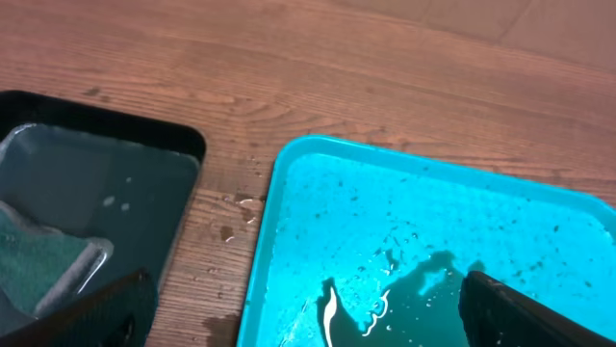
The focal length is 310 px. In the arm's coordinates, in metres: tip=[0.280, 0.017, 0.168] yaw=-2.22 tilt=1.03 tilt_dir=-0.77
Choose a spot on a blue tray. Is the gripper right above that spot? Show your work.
Blue tray: pixel (386, 220)
Where the gripper would land: (262, 335)
Gap right in the image ≈ 0.113 m
Gap up in the image ≈ 0.106 m
Image right, in the arm's axes = (cos(yaw), sin(yaw)) = (cos(-2.22), sin(-2.22)) = (-0.605, -0.797)
Image up, in the arm's axes = (-sin(yaw), cos(yaw)) = (0.797, -0.605)
Move = gap right * image right + gap up * image up = 0.113 * (-0.605, -0.797) + 0.106 * (0.797, -0.605) = (0.016, -0.154) m
Goal = tip + move = (0.280, 0.017) + (0.016, -0.154) = (0.296, -0.137) m
Distance to move = sqrt(0.016^2 + (-0.154)^2) = 0.155 m
Lined up (within 0.02 m)? 0.155 >= 0.02, so no
